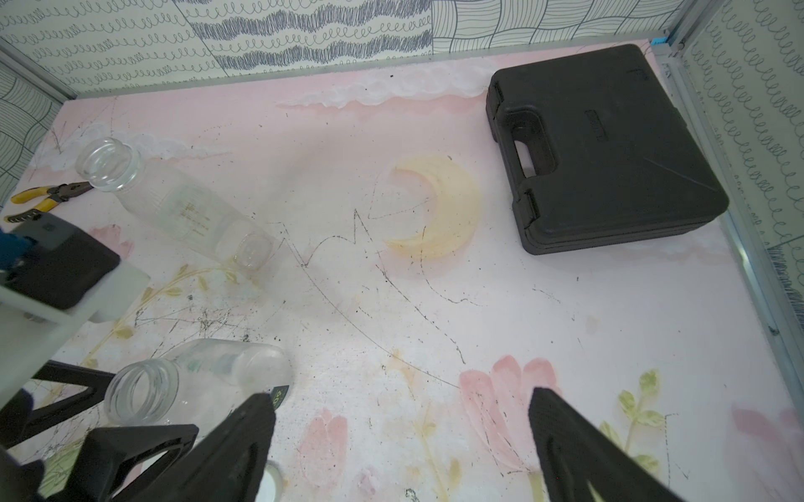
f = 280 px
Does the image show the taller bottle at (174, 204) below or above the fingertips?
Above.
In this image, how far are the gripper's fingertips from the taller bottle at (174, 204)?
Roughly 0.281 m.
